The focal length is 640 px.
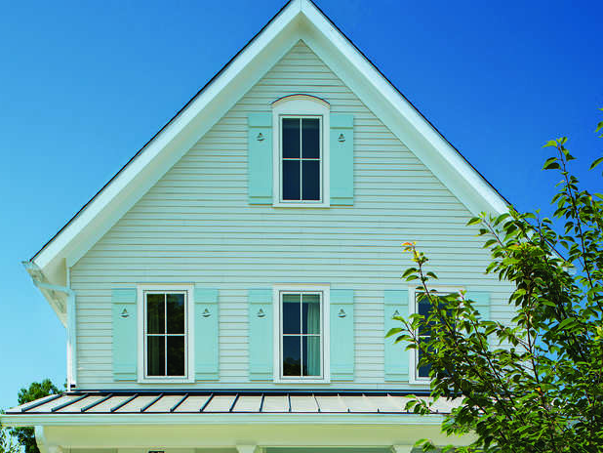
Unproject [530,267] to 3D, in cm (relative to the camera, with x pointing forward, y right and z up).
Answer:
(504, 180, -32)

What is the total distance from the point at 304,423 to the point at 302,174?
14.0 feet

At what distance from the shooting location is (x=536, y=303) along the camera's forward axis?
513cm

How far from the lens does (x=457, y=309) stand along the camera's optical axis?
5.05 m

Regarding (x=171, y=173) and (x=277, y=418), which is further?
(x=171, y=173)

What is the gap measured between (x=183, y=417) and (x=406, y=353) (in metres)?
3.87

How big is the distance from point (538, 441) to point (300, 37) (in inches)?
319

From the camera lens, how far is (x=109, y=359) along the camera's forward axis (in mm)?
10535

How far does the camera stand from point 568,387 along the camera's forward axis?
486cm

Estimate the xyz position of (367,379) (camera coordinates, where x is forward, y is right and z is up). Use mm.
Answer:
(10618, 1092, -2531)

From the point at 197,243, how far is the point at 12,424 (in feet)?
12.6

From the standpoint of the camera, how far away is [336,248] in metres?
10.9

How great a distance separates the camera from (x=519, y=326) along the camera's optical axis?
5388mm

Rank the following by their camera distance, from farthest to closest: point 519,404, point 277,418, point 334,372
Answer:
point 334,372, point 277,418, point 519,404

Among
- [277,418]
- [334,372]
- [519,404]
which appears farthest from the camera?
[334,372]

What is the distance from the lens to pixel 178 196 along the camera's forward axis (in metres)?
10.8

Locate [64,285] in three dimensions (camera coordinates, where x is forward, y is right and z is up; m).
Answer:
(11.19, -4.13, -1.03)

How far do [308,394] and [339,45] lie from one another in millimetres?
5783

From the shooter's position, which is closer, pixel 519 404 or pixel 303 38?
pixel 519 404

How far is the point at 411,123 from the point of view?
35.1ft

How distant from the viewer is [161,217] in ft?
35.4

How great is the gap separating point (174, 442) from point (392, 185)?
17.7ft

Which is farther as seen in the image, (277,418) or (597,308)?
(277,418)
